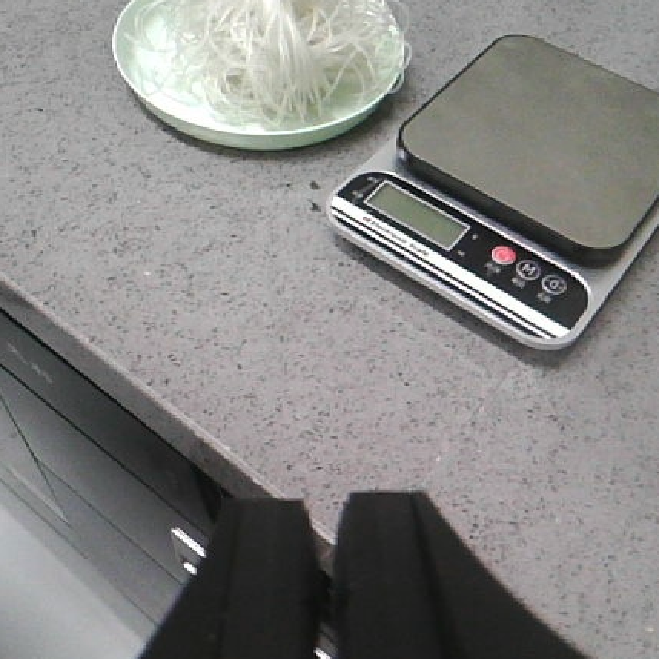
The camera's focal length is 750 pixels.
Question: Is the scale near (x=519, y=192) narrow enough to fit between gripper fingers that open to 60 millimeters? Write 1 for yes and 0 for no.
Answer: 0

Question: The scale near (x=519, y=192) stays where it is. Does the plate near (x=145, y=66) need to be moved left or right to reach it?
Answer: right

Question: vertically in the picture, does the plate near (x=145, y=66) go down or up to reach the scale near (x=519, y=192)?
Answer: down

